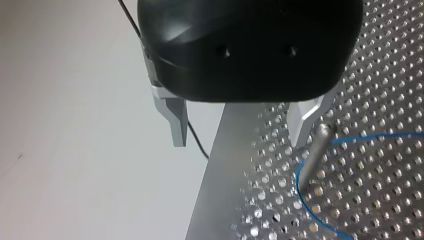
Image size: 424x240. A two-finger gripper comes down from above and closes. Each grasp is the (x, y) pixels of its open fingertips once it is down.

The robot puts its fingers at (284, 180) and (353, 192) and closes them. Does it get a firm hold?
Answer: No

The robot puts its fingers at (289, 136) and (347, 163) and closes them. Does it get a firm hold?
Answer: Yes

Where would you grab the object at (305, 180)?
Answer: [[296, 140], [340, 159]]

